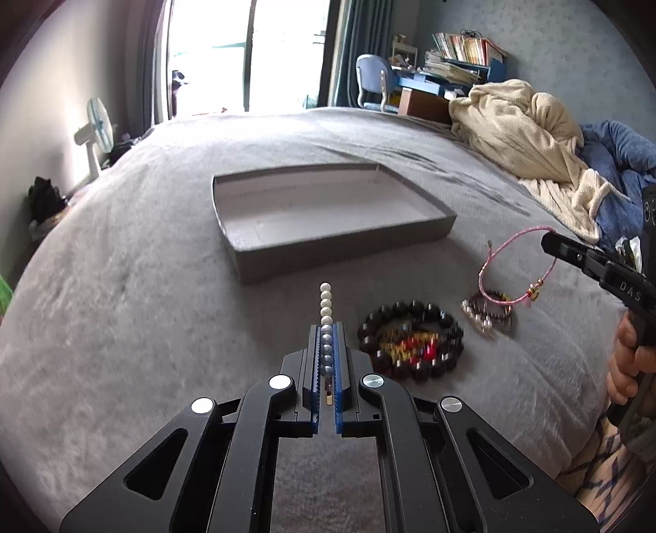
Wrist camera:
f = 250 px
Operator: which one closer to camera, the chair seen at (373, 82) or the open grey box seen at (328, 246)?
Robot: The open grey box is nearer the lens.
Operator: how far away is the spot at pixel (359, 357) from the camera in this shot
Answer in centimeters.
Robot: Looks like 9.5 cm.
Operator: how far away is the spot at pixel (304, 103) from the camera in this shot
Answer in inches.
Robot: The spot at pixel (304, 103) sits about 87.7 in away.
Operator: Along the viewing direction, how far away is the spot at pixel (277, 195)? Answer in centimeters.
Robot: Depth: 35.2 cm.
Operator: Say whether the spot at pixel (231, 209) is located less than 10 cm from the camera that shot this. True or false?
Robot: False
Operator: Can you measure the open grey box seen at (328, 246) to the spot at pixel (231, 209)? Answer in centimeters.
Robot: My estimate is 15.9 cm.
